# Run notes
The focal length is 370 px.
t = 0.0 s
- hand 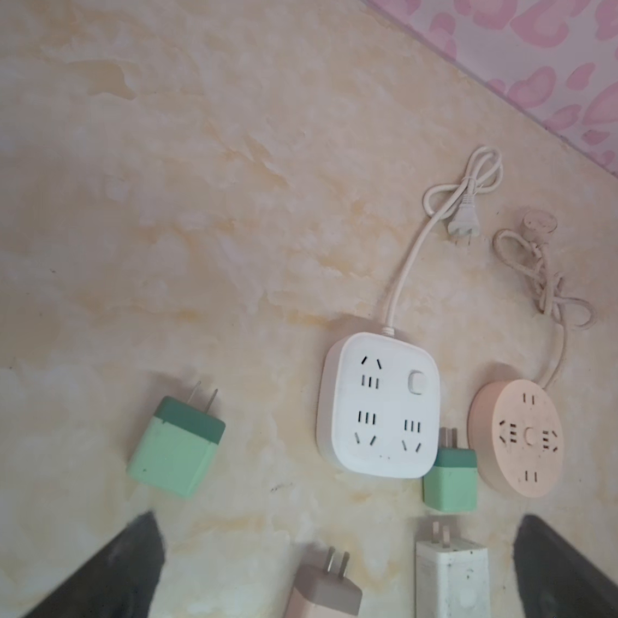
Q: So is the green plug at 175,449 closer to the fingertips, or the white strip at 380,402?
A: green plug
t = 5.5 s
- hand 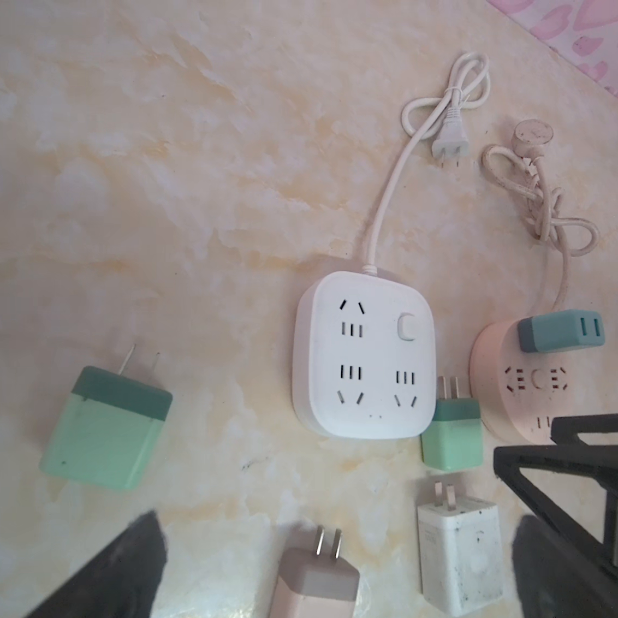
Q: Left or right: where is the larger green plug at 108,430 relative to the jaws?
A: left
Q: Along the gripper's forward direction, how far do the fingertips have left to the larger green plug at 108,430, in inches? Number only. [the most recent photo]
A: 2.7
